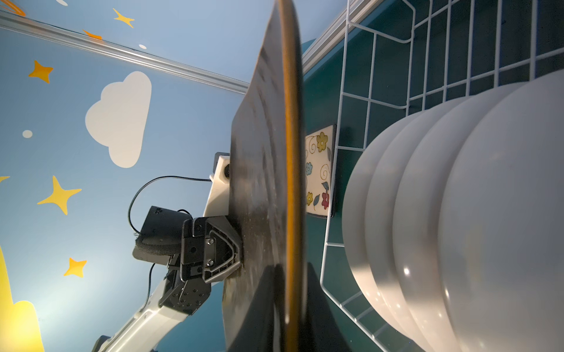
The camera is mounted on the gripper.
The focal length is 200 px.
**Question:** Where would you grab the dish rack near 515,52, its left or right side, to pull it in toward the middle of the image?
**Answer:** left

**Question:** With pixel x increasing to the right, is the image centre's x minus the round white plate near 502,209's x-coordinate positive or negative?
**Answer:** negative

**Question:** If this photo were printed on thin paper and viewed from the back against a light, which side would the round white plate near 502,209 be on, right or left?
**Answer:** left

